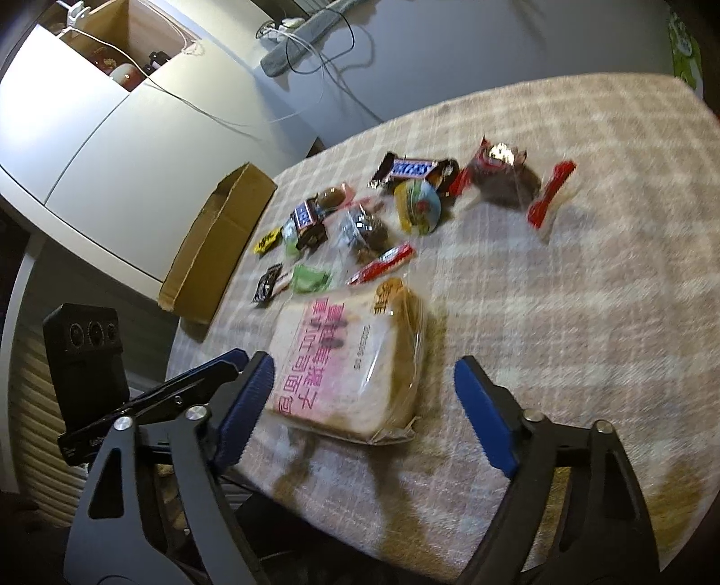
Looking at this photo, what's the depth of the spot at (413, 499) in centimetres? Use a full sentence. In camera coordinates, the spot at (413, 499) has a depth of 11.3 cm.
Identify the one closer to the camera: the checked tablecloth at (585, 292) or the red stick at (382, 263). Use a full sentence. The nearer to the camera, of the checked tablecloth at (585, 292) and the red stick at (382, 263), is the checked tablecloth.
Give the 3D distance separating the spot at (161, 215) and the checked tablecloth at (585, 292). I need it in centimetres. Use a full sentence. The Euclidean distance from the spot at (161, 215) to the checked tablecloth at (585, 292) measures 64.2 cm.
Work out how far the red stick at (382, 263) is from the green packet at (310, 279). I need it in centimetres. Use a full sentence. The estimated distance from the green packet at (310, 279) to the red stick at (382, 263) is 7.5 cm.
Who's farther from the camera here, the open cardboard box at (216, 243) or the green packet at (310, 279)? Use a full sentence. Between the open cardboard box at (216, 243) and the green packet at (310, 279), the one lying at greater depth is the open cardboard box.
Find the distance between the spot at (306, 499) and the camera. I need it in centimetres. Use a full sentence. In camera coordinates, the spot at (306, 499) has a depth of 14.7 cm.
